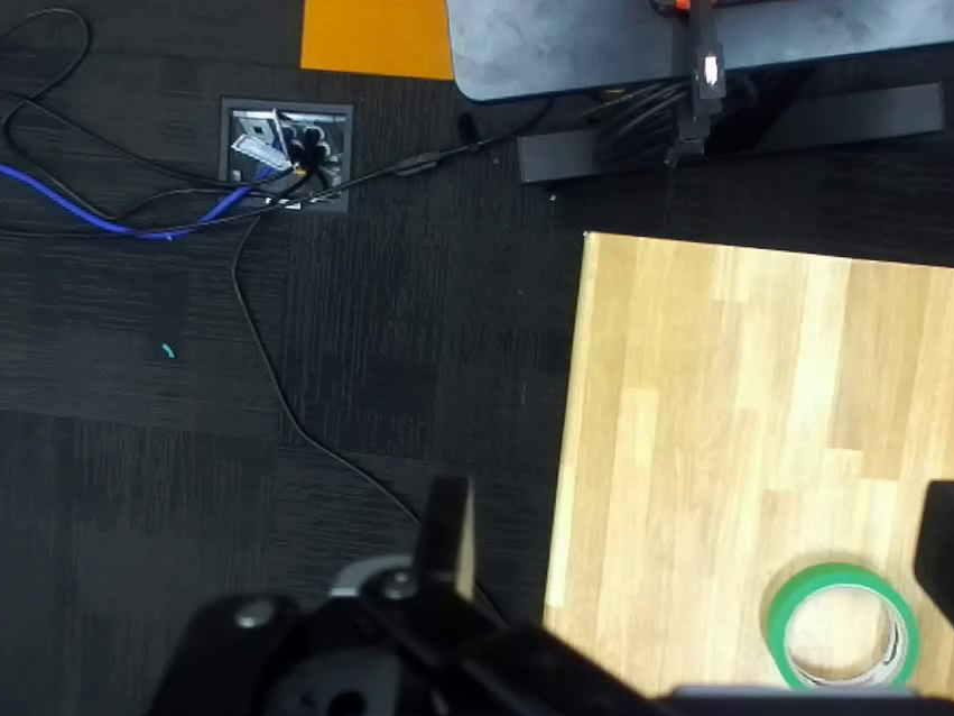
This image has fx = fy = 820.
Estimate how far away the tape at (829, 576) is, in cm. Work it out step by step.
Real size ≈ 10.3 cm
Edge pixels: (763, 627), (916, 622)
Size in pixels = √((916 − 763)² + (627 − 622)²) = 153 px
Distance = focal length × real size ÷ size in pixels = 820 × 10.3 ÷ 153 = 55.2 cm
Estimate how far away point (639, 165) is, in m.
1.259
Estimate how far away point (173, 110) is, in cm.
136.5
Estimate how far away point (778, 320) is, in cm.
57.9
